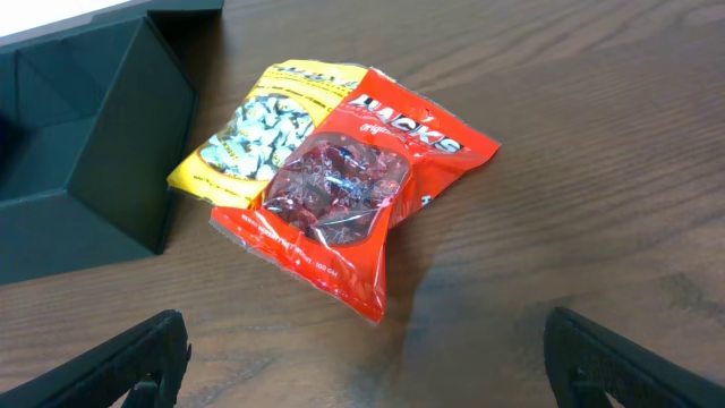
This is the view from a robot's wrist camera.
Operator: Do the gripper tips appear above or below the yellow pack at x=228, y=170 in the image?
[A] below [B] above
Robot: A
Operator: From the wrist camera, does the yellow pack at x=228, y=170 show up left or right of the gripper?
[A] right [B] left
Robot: B
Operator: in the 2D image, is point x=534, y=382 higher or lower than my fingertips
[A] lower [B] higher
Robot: A
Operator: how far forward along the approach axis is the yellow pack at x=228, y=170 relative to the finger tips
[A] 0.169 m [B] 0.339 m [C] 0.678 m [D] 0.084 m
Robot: A
